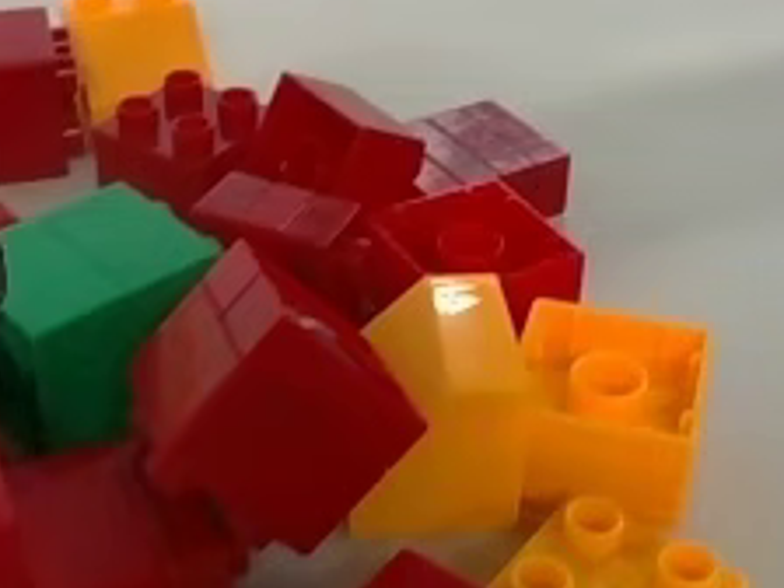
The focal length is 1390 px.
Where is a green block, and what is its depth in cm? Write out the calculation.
Location: (103, 264)
Endpoints: (10, 433), (135, 194)
Apparent size = sqrt((135 - 10)**2 + (433 - 194)**2) = 270 px
True size ~ 4.6 cm
Depth = focal length * true size / apparent size = 1390 * 4.6 / 270 = 23.7 cm
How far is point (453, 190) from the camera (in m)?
0.263
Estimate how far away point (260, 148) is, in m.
0.288
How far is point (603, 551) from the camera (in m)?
0.208
